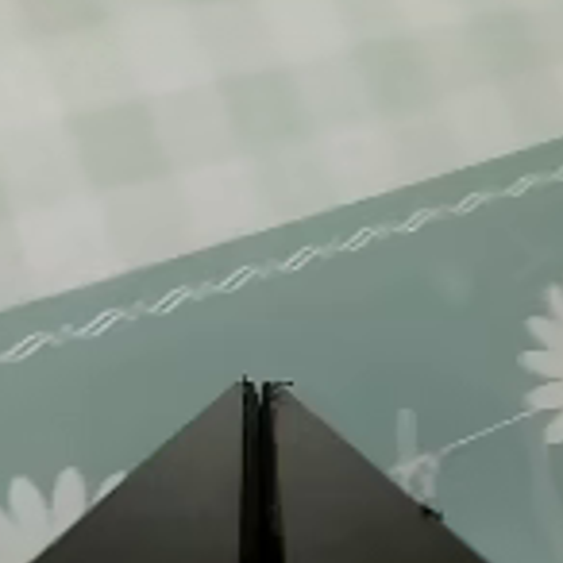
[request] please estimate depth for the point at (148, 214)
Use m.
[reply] 0.417 meters
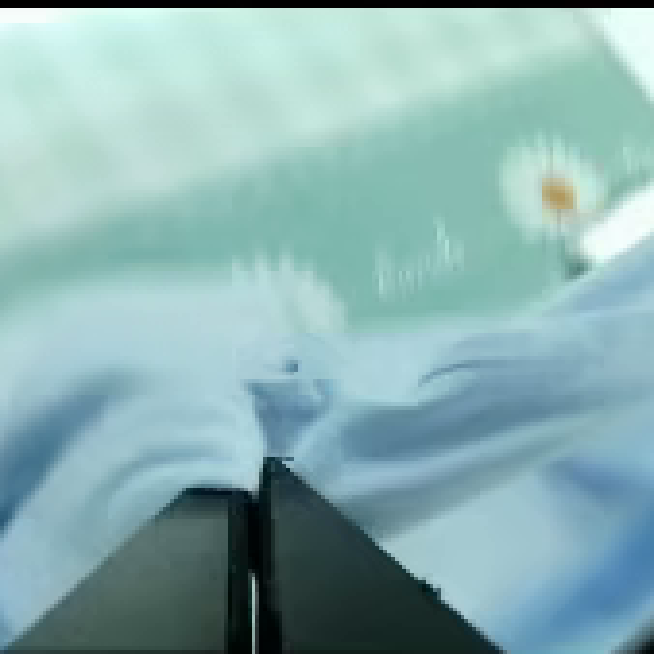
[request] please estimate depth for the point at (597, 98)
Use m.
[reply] 0.891 meters
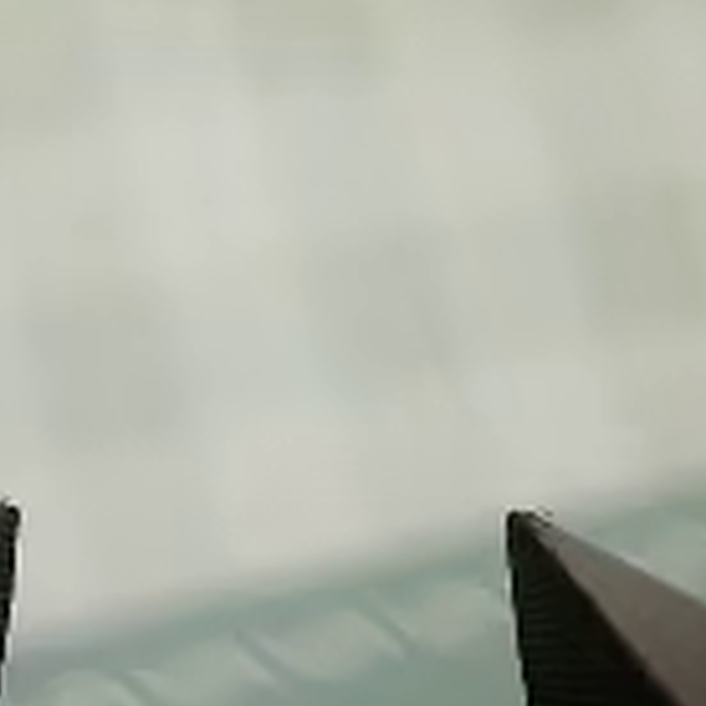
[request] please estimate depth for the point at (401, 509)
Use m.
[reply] 0.323 meters
